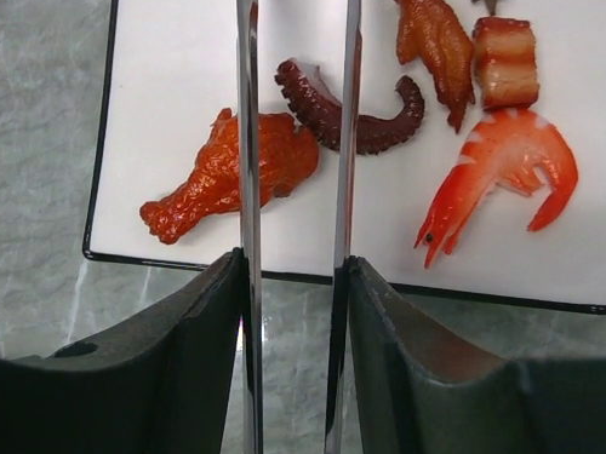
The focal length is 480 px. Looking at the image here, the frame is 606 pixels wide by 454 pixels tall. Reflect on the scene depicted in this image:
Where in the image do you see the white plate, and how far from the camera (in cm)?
[171,36], 19.7 cm

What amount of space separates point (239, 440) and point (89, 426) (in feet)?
0.59

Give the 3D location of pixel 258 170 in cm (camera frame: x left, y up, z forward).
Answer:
(1.6, 2.1, 17.4)

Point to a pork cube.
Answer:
(504, 61)

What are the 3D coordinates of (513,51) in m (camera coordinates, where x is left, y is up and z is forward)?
(-0.079, 0.066, 0.173)

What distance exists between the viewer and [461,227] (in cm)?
18.1

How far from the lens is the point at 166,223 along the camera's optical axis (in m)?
0.18

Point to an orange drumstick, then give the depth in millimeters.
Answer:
(201, 188), 181 millimeters

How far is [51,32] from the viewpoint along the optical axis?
0.21m

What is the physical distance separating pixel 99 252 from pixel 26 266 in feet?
0.19

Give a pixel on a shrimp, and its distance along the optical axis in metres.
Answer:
[498, 174], 0.183 metres

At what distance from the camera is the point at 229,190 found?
181 millimetres

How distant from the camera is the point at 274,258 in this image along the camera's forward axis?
0.646ft

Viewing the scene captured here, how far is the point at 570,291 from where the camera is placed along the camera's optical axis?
18.1 cm

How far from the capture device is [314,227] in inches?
7.78

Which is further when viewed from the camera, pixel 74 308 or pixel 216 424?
pixel 74 308

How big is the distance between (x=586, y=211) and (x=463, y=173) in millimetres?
51

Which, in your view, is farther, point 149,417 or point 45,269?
point 45,269

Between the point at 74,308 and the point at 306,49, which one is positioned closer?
the point at 306,49

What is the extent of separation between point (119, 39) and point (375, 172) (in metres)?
0.12

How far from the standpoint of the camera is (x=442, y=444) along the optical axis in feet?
0.17
